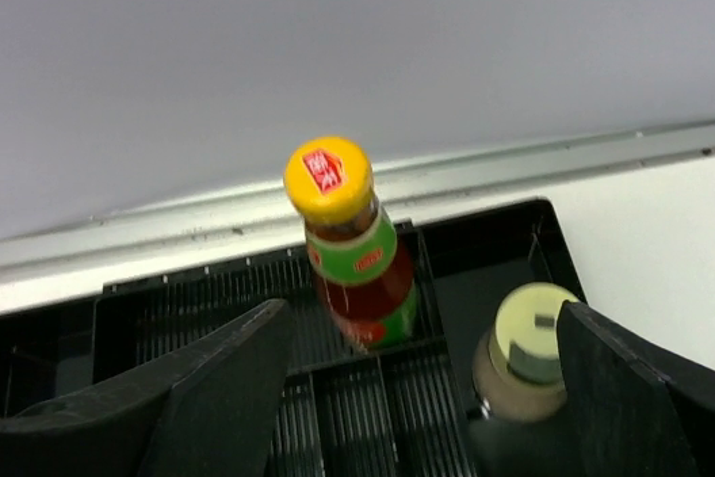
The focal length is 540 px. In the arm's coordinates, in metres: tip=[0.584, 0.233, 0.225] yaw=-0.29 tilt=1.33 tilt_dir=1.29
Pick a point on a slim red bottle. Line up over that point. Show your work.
Slim red bottle: pixel (356, 259)
Spot straight below the gripper: (441, 421)
Gap right in the image ≈ -0.032 m
Gap up in the image ≈ 0.047 m
Image right, in the arm's axes = (cos(yaw), sin(yaw)) = (cos(-0.29), sin(-0.29)) = (0.958, -0.286)
Image up, in the arm's axes = (-sin(yaw), cos(yaw)) = (0.286, 0.958)
Move = gap right × image right + gap up × image up = -0.032 × (0.958, -0.286) + 0.047 × (0.286, 0.958) = (-0.017, 0.054) m
Goal = tip + move = (0.584, 0.233) + (-0.017, 0.054) = (0.567, 0.287) m
Distance to move = √((-0.017)² + 0.054²) = 0.057 m
Lined up before moving (within 0.02 m)? 0.057 ≥ 0.02, so no
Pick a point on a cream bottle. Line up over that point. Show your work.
Cream bottle: pixel (524, 355)
Spot straight below the gripper: (441, 421)
Gap right in the image ≈ 0.042 m
Gap up in the image ≈ 0.016 m
Image right, in the arm's axes = (cos(yaw), sin(yaw)) = (cos(-0.29), sin(-0.29)) = (0.958, -0.286)
Image up, in the arm's axes = (-sin(yaw), cos(yaw)) = (0.286, 0.958)
Move = gap right × image right + gap up × image up = 0.042 × (0.958, -0.286) + 0.016 × (0.286, 0.958) = (0.045, 0.003) m
Goal = tip + move = (0.584, 0.233) + (0.045, 0.003) = (0.629, 0.236) m
Distance to move = √(0.045² + 0.003²) = 0.045 m
Lined up before moving (within 0.02 m)? 0.045 ≥ 0.02, so no
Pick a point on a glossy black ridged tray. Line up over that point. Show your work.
Glossy black ridged tray: pixel (197, 309)
Spot straight below the gripper: (441, 421)
Gap right in the image ≈ -0.168 m
Gap up in the image ≈ 0.074 m
Image right, in the arm's axes = (cos(yaw), sin(yaw)) = (cos(-0.29), sin(-0.29)) = (0.958, -0.286)
Image up, in the arm's axes = (-sin(yaw), cos(yaw)) = (0.286, 0.958)
Move = gap right × image right + gap up × image up = -0.168 × (0.958, -0.286) + 0.074 × (0.286, 0.958) = (-0.140, 0.119) m
Goal = tip + move = (0.584, 0.233) + (-0.140, 0.119) = (0.444, 0.352) m
Distance to move = √((-0.140)² + 0.119²) = 0.184 m
Lined up before moving (within 0.02 m)? 0.184 ≥ 0.02, so no
